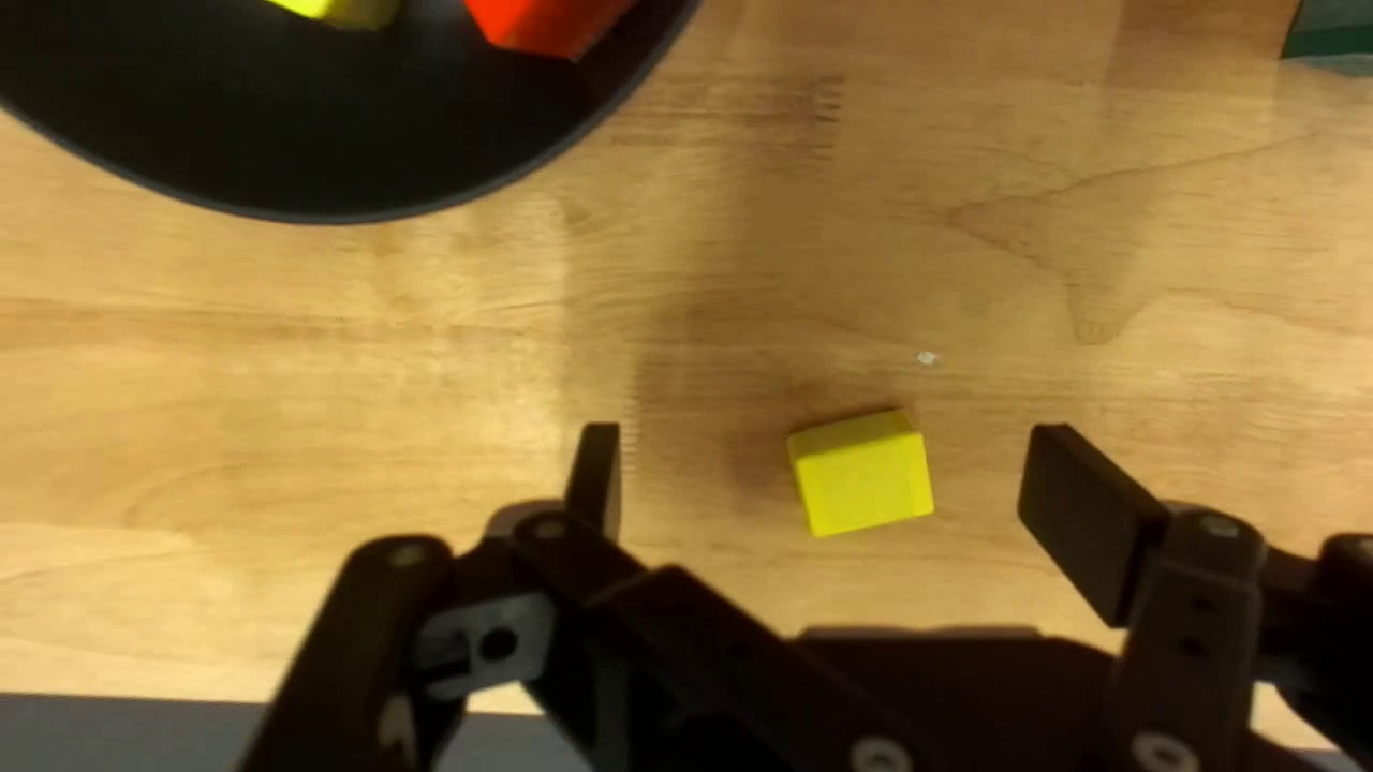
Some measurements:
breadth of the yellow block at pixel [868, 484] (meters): 0.038
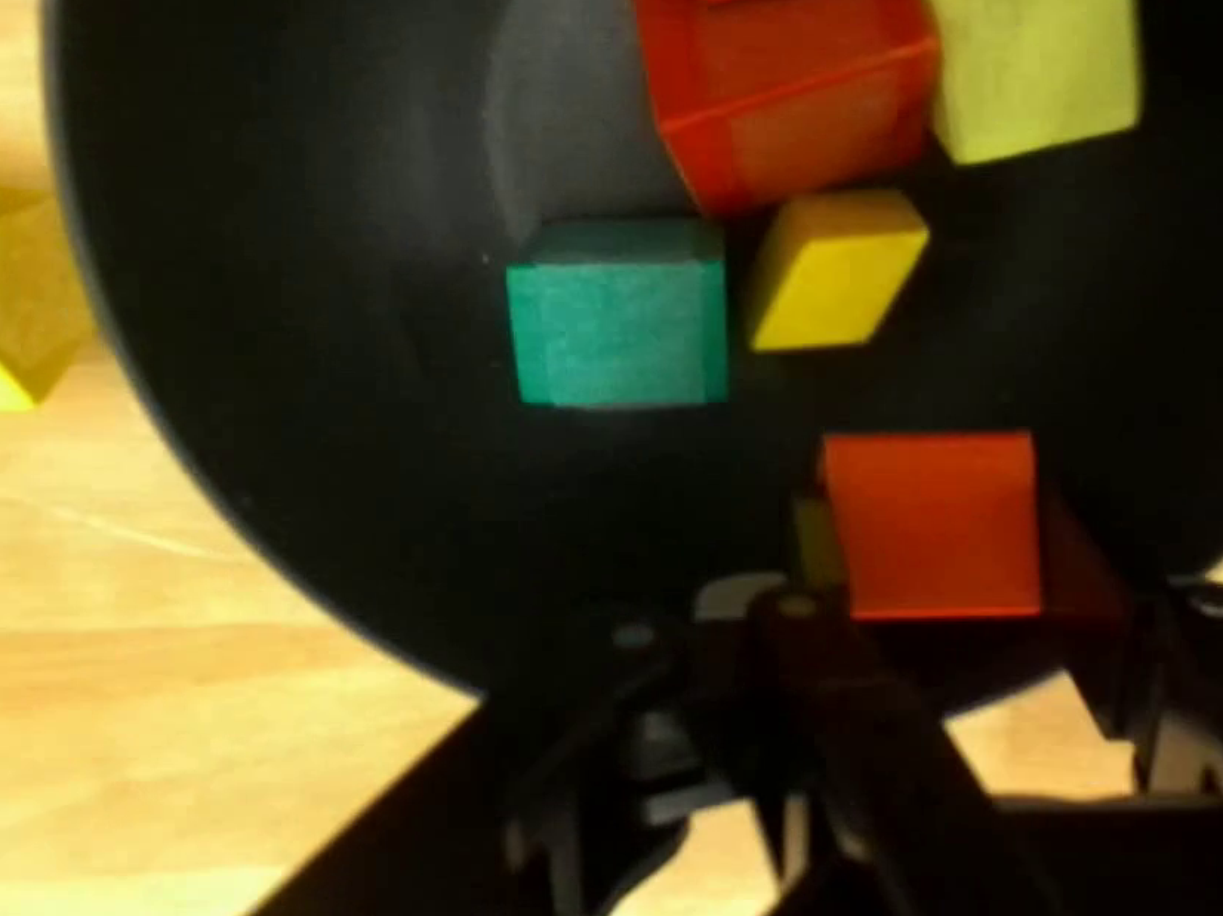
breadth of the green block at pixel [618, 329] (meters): 0.033
